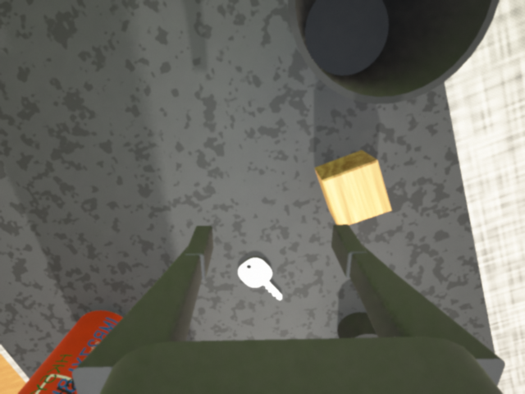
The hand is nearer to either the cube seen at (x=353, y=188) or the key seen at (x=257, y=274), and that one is the cube.
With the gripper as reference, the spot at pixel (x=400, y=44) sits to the right.
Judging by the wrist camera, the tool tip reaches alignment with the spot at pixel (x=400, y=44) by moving up.
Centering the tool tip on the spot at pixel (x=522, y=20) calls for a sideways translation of 0.160 m to the right.
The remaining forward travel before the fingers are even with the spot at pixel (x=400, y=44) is 0.037 m.
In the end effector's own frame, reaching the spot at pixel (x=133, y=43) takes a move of 0.089 m to the left, 0.108 m up and 0.069 m forward.
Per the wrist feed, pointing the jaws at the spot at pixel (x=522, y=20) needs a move up.
